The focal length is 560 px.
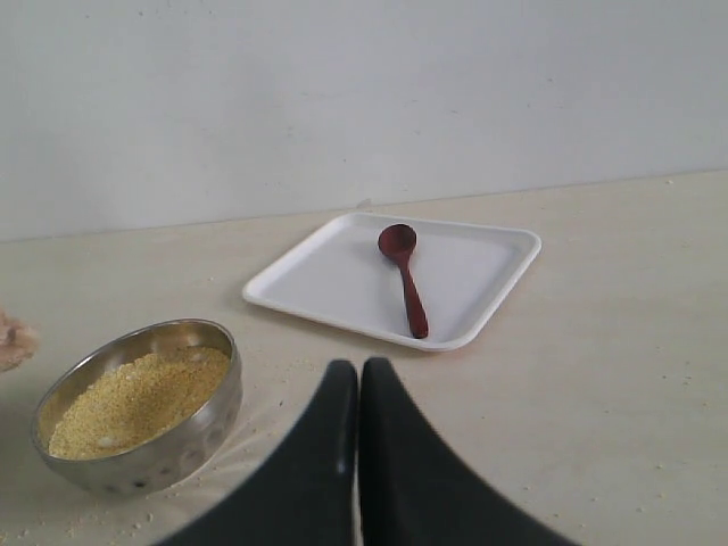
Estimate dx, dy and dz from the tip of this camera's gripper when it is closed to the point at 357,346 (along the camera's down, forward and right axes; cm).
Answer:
(5.0, 35.5, -0.3)

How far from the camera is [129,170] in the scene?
0.773m

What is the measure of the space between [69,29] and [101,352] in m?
0.451

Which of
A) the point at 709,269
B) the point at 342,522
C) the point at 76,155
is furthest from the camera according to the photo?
the point at 76,155

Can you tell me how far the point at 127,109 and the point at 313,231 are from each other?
11.30 inches

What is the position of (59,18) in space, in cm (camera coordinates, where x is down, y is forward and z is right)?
(-27.5, 67.5, -36.0)

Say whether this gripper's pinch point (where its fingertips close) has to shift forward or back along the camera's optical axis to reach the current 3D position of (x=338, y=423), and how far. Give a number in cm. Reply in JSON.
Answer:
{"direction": "back", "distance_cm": 3.2}

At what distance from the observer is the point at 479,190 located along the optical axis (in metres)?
0.681

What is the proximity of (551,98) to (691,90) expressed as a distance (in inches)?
5.29

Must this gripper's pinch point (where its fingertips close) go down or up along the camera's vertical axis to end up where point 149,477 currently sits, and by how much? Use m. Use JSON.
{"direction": "down", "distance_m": 0.105}

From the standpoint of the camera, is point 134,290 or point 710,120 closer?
point 710,120

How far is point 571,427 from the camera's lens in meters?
0.358

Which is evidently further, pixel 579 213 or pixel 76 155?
pixel 76 155

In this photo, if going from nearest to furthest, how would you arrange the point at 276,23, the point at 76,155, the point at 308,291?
the point at 308,291 → the point at 276,23 → the point at 76,155

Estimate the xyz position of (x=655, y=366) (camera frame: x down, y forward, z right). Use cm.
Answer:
(8.0, 38.7, 20.1)

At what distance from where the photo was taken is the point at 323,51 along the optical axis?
0.633m

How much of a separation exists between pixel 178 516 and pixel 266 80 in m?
0.479

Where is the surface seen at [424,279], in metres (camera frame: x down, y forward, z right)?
(0.029, 0.539, 0.061)

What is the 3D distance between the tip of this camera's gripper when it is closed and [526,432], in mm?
277

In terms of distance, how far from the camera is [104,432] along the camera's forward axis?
387mm

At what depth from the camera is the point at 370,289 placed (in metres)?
0.543

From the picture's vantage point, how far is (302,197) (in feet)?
2.425

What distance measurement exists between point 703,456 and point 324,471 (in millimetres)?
328

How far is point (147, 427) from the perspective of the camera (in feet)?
1.297

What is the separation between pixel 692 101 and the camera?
0.580 m

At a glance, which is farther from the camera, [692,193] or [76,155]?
[76,155]

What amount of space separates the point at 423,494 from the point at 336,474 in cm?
1.2
